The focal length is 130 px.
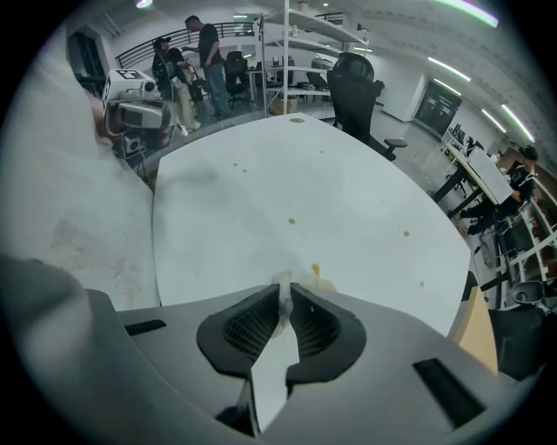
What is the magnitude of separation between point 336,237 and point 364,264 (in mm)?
58

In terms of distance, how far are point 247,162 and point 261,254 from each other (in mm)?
224

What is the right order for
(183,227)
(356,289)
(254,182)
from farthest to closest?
(254,182) > (183,227) > (356,289)

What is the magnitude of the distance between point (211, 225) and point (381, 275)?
279 mm

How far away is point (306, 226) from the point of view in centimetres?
20.4

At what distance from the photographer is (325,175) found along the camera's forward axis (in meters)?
0.266

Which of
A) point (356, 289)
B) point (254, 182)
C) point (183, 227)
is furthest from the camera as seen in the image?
point (254, 182)

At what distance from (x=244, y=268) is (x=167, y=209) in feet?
0.707

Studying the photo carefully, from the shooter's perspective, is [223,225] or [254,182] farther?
[254,182]

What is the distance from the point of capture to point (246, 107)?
2.340 meters

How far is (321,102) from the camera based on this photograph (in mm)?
2622

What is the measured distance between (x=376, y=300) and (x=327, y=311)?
0.139m

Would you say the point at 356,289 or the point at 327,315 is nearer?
the point at 327,315

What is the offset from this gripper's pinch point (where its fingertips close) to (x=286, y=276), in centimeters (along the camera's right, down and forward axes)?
(1.0, 2.0, 5.9)

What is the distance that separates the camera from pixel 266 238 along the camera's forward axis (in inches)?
7.61

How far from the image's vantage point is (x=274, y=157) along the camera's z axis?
298mm

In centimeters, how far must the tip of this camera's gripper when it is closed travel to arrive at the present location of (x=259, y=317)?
3.2

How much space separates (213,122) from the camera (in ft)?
6.266

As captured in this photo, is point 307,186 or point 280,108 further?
point 280,108

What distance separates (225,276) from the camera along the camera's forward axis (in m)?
0.163

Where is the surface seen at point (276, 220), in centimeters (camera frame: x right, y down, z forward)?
(-1.3, -0.2, 20.9)

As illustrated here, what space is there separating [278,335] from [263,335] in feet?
0.227

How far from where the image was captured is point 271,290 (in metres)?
0.099

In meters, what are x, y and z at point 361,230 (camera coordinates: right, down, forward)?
(0.127, 0.015, 0.199)

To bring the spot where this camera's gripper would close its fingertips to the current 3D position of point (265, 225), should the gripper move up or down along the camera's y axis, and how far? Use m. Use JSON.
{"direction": "up", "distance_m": 0.047}

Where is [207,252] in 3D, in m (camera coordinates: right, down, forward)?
(-0.116, 0.047, 0.180)

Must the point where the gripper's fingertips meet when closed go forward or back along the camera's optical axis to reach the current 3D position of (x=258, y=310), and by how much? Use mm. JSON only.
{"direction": "back", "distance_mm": 28}
